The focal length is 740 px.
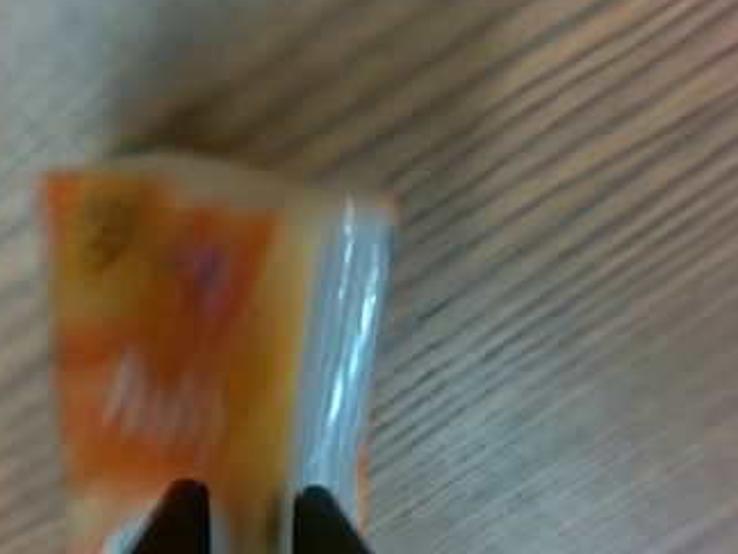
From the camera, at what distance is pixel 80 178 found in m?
0.141

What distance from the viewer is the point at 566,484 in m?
0.194

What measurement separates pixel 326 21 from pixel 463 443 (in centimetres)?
10.3

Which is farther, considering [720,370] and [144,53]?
[720,370]

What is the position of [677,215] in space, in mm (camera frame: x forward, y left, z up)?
(175, -67, 14)

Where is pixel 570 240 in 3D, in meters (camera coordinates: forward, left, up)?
(0.172, -0.044, 0.008)

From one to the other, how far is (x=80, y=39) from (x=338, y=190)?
6.1cm

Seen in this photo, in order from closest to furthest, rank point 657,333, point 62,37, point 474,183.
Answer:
point 62,37, point 474,183, point 657,333

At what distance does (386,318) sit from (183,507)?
0.093 meters

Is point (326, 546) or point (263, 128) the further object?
point (263, 128)

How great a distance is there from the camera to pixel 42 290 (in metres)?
0.153

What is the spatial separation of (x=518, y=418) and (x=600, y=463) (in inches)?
1.03

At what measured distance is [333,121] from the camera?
153 millimetres

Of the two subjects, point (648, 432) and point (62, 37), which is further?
point (648, 432)

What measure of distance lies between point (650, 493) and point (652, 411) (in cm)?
2.4

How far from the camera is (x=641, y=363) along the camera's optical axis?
0.610 ft

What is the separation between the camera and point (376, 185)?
0.159 metres

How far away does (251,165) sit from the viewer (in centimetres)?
15.3

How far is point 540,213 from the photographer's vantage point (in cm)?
16.8

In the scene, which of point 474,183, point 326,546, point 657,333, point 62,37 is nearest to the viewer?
point 326,546

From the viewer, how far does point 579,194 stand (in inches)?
6.64

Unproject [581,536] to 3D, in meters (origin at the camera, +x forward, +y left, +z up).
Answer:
(0.201, -0.053, -0.066)

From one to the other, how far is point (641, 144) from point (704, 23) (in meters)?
0.027
